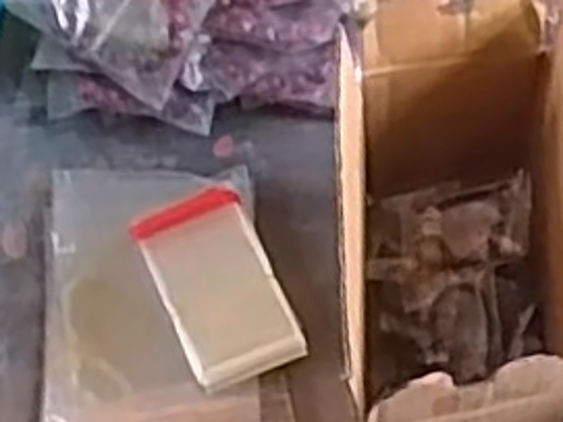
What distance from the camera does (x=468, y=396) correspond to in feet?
1.74

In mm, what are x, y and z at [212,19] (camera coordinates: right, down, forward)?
(-39, -113, 754)

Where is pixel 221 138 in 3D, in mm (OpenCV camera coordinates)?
(-37, -45, 797)

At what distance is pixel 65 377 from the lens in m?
0.72

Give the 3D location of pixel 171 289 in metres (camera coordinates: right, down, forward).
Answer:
(-0.064, 0.047, 0.734)

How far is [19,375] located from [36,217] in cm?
10.0

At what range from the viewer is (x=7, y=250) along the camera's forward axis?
30.18 inches

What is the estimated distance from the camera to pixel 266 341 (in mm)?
713

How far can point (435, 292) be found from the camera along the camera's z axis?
2.216 ft

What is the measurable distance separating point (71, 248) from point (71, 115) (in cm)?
9.6

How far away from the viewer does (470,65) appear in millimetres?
653

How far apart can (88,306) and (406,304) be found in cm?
18.8

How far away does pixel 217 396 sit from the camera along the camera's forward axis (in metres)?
0.70

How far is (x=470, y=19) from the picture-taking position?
62.2cm

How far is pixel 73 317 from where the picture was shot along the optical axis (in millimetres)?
732

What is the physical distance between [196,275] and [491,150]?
7.47 inches
